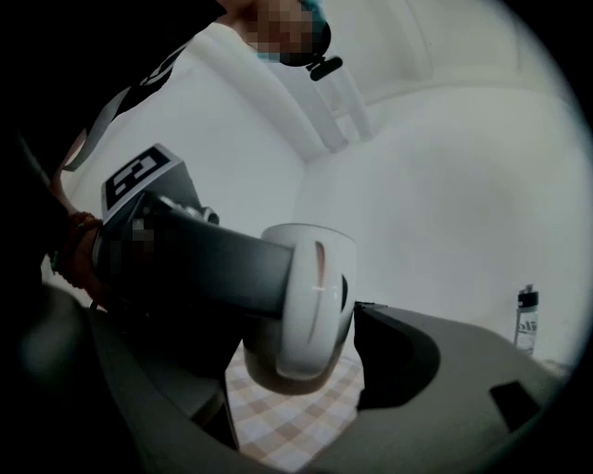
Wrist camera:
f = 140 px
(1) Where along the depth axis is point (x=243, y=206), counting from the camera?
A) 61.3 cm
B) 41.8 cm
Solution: A)
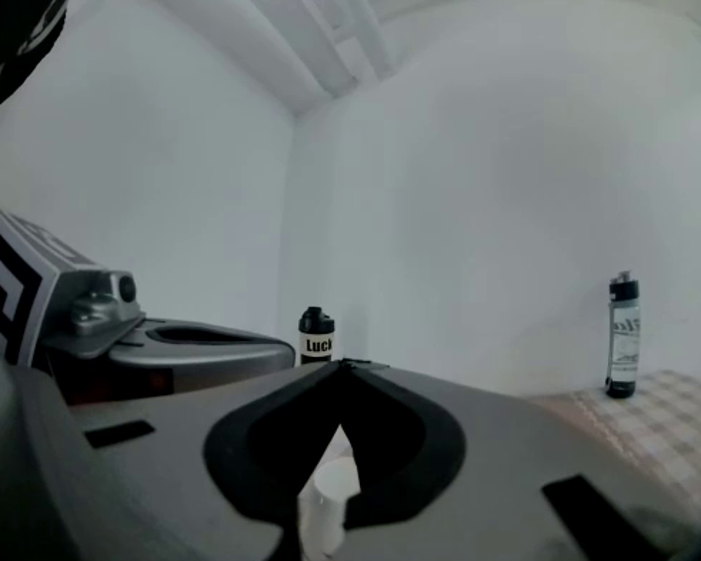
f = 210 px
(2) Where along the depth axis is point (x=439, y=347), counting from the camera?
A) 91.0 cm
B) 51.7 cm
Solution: B)
